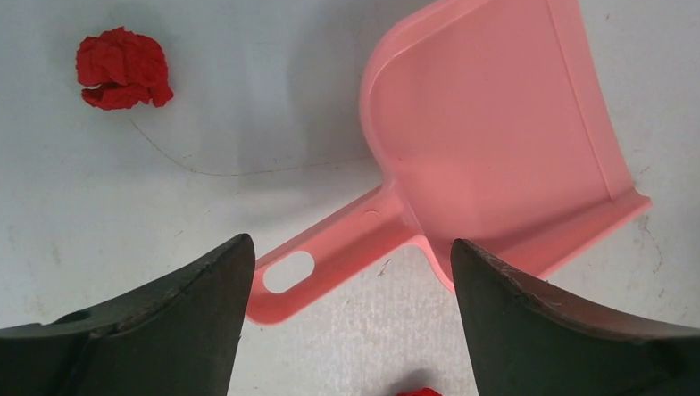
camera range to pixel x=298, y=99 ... 183 millimetres
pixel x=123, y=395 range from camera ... 68 millimetres
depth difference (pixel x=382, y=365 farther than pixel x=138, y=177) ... 37 millimetres
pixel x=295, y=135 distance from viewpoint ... 187 millimetres
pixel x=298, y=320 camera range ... 209 millimetres
